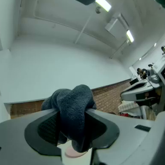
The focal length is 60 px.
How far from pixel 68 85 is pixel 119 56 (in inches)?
159.16

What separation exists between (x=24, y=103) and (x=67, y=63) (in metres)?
1.03

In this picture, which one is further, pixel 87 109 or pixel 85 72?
pixel 85 72

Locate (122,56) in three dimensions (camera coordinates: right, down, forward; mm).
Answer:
(2477, -1527, 3588)

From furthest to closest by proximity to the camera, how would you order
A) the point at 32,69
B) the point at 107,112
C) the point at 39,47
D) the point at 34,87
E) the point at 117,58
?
the point at 117,58, the point at 107,112, the point at 39,47, the point at 32,69, the point at 34,87

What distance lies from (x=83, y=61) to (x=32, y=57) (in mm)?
1147

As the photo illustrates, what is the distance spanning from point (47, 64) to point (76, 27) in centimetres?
146.0

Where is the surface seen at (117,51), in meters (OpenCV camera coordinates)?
(1.865, -1.540, 3.037)

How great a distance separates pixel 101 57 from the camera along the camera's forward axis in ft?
7.78

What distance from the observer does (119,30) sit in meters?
1.62

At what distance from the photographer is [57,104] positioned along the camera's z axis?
0.10m

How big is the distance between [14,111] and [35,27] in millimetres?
1859

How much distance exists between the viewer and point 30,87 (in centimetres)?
67.9

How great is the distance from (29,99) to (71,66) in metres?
0.96

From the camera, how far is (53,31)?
131.5cm

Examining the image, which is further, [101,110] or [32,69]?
[101,110]

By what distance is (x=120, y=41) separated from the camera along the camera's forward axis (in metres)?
2.57

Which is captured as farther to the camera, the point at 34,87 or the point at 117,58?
the point at 117,58

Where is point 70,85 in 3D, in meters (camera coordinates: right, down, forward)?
(-0.188, 0.058, 1.050)

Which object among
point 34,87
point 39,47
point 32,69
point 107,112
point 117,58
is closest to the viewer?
point 34,87

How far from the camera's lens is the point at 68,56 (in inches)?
54.90

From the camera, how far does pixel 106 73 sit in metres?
1.93

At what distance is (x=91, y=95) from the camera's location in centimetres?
10.8
